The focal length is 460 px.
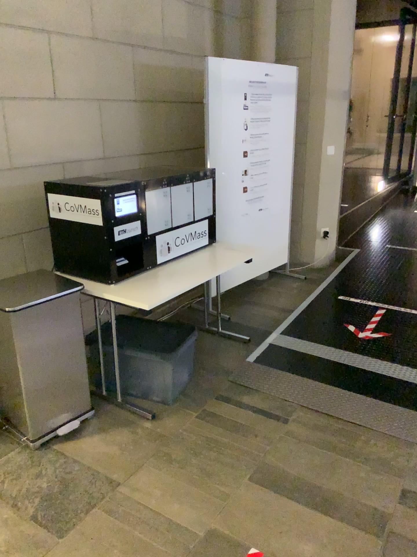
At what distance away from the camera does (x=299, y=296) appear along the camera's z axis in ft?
13.5

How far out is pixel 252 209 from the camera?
399 cm

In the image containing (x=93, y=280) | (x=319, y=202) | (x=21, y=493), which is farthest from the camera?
(x=319, y=202)

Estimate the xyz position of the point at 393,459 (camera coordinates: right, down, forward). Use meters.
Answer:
(0.87, 0.88, 2.18)

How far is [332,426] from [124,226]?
151 centimetres

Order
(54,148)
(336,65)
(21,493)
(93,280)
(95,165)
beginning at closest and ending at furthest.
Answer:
1. (21,493)
2. (93,280)
3. (54,148)
4. (95,165)
5. (336,65)

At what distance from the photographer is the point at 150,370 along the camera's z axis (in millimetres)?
2615

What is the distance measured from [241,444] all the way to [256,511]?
1.37ft

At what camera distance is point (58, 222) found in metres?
2.48

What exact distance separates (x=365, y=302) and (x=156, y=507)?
7.97ft

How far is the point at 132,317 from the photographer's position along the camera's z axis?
283 cm

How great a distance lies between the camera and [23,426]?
236 centimetres

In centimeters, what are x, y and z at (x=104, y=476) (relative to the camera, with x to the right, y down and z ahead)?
(-47, 93, 210)

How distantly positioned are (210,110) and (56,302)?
6.27 feet

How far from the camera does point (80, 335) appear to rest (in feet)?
7.73

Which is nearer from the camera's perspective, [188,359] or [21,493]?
[21,493]

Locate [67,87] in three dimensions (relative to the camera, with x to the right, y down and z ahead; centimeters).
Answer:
(-91, -120, 299)

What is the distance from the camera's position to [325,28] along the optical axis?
4148 mm

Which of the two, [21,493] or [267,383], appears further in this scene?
[267,383]

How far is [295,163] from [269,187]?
2.04 feet

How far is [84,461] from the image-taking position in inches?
86.6

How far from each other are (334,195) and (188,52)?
6.59 ft

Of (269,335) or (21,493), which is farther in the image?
(269,335)
